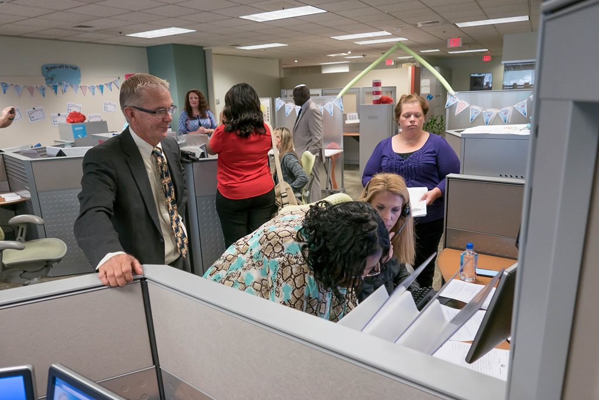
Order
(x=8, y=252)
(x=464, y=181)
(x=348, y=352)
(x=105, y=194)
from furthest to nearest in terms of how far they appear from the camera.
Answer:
(x=8, y=252) → (x=464, y=181) → (x=105, y=194) → (x=348, y=352)

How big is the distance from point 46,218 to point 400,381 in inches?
140

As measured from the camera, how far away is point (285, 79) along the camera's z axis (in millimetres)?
12664

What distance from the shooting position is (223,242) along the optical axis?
3.09 meters

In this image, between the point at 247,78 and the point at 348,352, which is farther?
the point at 247,78

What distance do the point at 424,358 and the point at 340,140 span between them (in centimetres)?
583

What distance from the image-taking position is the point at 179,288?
77cm

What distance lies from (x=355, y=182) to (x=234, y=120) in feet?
15.3

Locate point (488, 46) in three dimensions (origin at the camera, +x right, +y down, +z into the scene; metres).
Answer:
(5.31, -4.32, 11.70)

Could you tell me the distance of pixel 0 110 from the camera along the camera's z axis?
21.3 feet

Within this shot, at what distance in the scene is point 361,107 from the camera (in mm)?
6680

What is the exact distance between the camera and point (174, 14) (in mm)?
5395

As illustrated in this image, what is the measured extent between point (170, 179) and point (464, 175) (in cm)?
141

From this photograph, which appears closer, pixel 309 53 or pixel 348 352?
pixel 348 352

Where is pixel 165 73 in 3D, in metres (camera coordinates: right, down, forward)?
(-2.68, -2.53, 8.35)

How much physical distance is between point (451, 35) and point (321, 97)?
4294mm

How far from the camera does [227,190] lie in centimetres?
262

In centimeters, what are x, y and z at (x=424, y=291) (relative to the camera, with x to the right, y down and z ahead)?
(51, 37, 169)

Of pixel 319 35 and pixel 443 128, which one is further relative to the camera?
pixel 443 128

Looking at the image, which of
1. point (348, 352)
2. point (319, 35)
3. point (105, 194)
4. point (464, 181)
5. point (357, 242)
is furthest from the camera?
point (319, 35)

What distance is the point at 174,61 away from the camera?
8.19 m

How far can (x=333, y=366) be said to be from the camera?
59 cm

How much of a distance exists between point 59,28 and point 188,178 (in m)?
4.77
